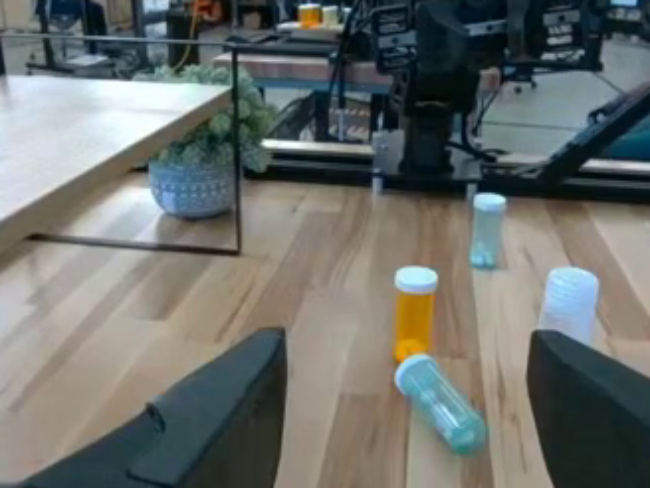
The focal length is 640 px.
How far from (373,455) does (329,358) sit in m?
0.09

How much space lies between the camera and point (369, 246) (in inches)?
23.40

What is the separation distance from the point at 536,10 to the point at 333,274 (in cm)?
28.0

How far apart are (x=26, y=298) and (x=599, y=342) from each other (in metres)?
0.42

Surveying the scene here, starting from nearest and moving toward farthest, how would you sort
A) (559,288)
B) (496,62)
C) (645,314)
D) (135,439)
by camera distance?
(135,439), (559,288), (645,314), (496,62)

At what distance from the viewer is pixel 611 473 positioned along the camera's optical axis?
0.08m

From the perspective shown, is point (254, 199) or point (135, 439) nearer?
point (135, 439)

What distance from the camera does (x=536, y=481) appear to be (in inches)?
12.66

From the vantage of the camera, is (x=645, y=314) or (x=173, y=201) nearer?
(x=645, y=314)

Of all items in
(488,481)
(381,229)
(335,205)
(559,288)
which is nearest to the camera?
(488,481)

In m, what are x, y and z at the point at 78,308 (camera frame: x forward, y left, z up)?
(0.484, 0.181, -0.048)

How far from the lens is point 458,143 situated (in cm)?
73.9

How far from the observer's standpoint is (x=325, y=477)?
32.6cm

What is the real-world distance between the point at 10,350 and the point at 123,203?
28.4 centimetres

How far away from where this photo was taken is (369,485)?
0.32m

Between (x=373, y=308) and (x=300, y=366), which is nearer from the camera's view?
(x=300, y=366)

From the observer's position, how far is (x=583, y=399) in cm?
8.4

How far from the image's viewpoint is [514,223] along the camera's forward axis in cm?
65.2

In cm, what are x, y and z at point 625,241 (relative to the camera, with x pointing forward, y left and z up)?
(60.9, -29.3, 0.3)

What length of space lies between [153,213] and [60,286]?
0.17m

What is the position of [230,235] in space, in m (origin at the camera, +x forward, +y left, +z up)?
(0.614, 0.088, 0.008)

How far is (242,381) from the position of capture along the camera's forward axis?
82mm
